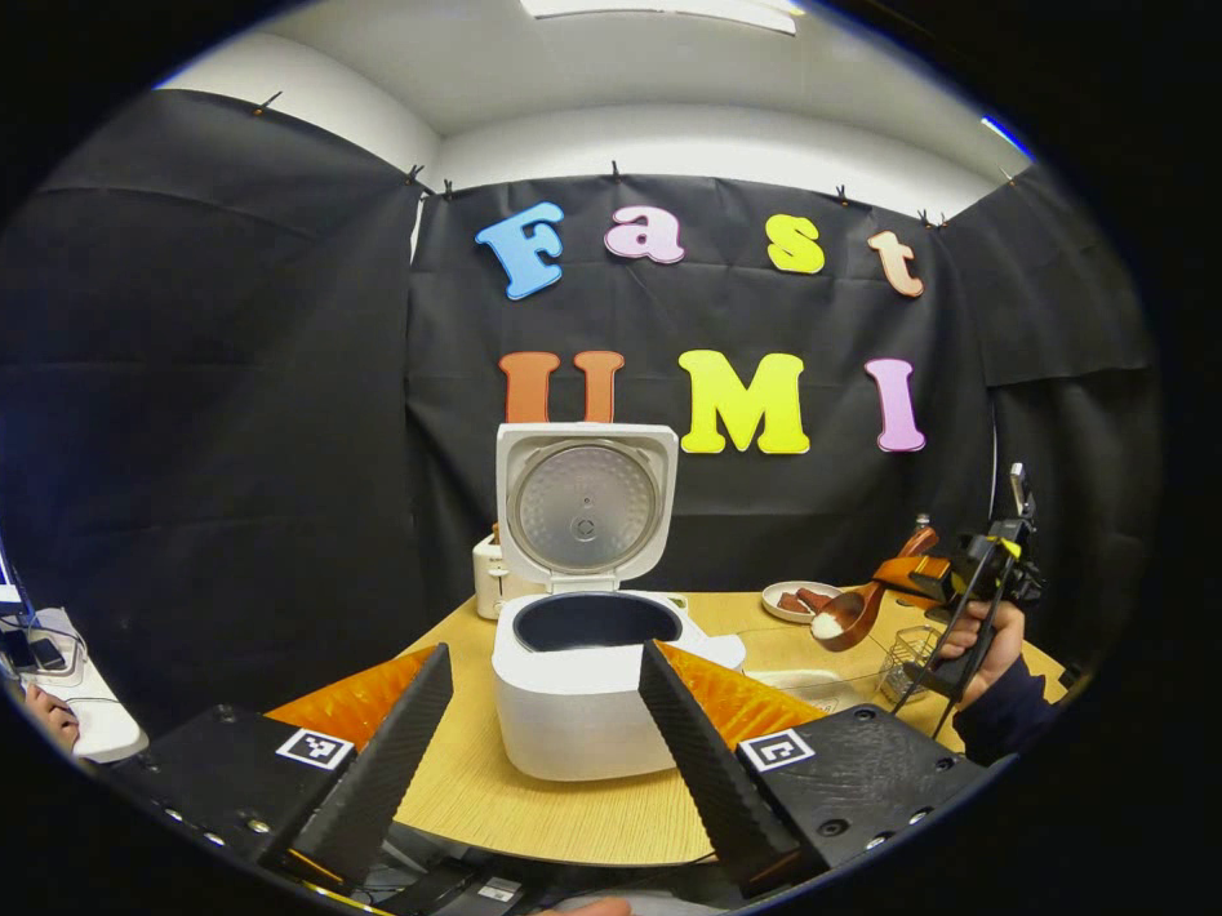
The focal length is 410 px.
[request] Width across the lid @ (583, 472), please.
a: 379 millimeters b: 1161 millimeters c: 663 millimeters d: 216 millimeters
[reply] d
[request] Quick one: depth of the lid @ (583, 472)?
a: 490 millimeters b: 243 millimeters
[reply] a
